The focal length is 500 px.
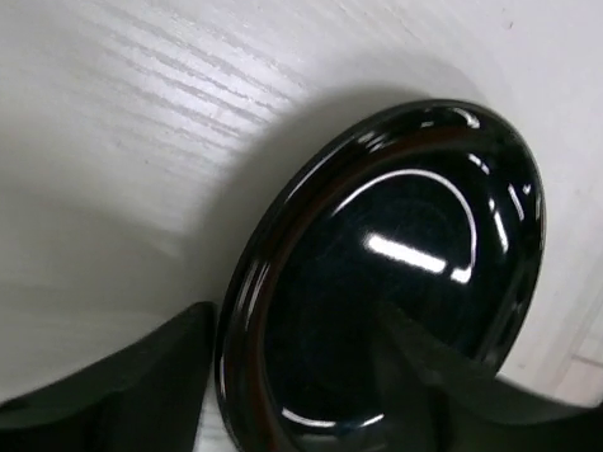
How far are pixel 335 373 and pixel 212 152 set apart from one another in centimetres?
8.7

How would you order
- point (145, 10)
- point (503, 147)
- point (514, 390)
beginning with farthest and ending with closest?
1. point (503, 147)
2. point (145, 10)
3. point (514, 390)

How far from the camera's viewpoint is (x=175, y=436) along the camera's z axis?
0.346ft

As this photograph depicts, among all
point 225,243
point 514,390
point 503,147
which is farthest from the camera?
point 503,147

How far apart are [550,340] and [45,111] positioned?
0.902ft

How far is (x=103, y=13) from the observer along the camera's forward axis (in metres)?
0.112

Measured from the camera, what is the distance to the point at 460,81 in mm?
177

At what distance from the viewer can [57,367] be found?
0.129m

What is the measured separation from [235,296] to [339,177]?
0.043 m

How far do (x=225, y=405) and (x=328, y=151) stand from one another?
78 millimetres

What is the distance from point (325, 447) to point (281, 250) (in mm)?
85

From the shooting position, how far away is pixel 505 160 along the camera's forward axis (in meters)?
0.173

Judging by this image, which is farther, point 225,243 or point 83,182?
point 225,243

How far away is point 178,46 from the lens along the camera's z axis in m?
0.123

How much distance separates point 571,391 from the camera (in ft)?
1.046

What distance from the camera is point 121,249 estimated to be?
12.9 centimetres

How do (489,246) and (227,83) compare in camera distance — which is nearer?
(227,83)

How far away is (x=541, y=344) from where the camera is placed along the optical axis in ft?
0.897

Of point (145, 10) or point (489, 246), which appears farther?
point (489, 246)

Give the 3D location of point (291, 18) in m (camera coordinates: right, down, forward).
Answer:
(-0.003, -0.055, 0.136)

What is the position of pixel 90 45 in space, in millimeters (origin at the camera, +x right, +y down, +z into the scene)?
(-47, -40, 113)

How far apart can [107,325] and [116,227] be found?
2.8 centimetres

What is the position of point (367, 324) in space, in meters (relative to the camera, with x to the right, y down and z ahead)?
(0.023, 0.035, 0.173)
